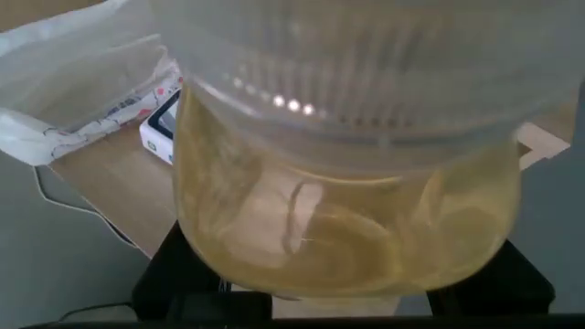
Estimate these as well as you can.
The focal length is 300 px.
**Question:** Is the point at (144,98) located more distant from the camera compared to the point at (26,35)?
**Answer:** Yes

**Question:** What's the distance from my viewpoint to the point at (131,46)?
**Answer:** Depth: 571 mm.

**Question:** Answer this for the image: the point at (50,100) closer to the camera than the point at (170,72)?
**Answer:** Yes

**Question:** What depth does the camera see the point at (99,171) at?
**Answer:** 510 mm.

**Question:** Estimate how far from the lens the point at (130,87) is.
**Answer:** Approximately 607 mm.

